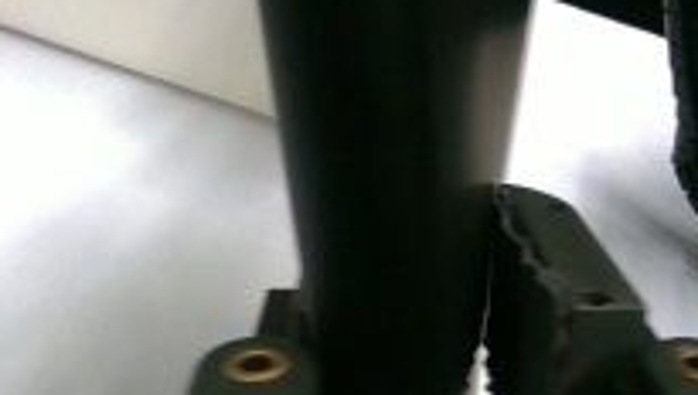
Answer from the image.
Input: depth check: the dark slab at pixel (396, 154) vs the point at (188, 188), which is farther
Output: point at (188, 188)
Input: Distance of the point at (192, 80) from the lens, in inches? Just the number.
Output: 13.2
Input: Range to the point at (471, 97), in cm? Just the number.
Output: 8.2
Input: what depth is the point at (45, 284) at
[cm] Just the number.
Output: 24.9
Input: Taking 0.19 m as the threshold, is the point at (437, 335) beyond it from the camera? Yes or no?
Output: No.
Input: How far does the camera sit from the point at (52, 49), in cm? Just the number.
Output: 35.1
